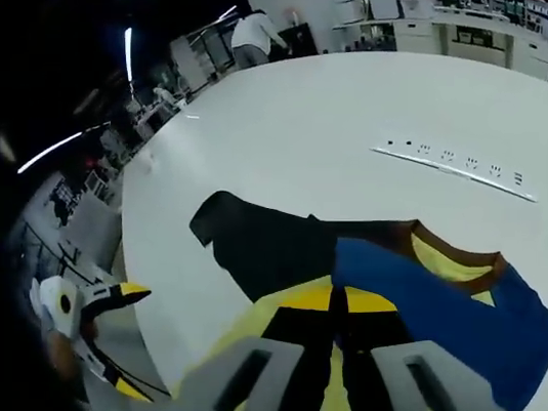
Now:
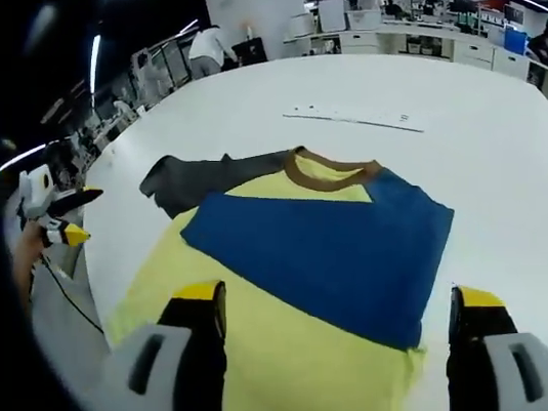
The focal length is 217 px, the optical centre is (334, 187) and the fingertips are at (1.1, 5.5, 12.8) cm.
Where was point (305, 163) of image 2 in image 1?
[424, 249]
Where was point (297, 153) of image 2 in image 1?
[413, 231]
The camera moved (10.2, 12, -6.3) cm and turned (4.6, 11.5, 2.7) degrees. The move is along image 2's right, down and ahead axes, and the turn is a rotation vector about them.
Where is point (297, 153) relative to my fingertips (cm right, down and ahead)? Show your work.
In image 1: (413, 231)
Lens distortion: small
Without the rotation = (413, 231) rotated by (-4.6, -11.5, -2.7) degrees = (370, 244)
Disparity in y = 244 − 153 = 91 px
Pixels from centre = 244 − 187 = 57 px
Depth = (focal length × move down − pixels from centre × move ahead) / disparity = (217 × 12 − 57 × (-6.3)) / 91 = (2604 − (-359.1)) / 91 = 2963.1 / 91 = 32.6 cm
Right of the camera ≈ -5.6 cm
Down from the camera ≈ -5.3 cm
Offset = (right, down, depth) − fingertips = (-5.6, -5.3, 32.6) − (1.1, 5.5, 12.8) = (-6.7, -10.8, 19.8) cm
Between the fingers? no
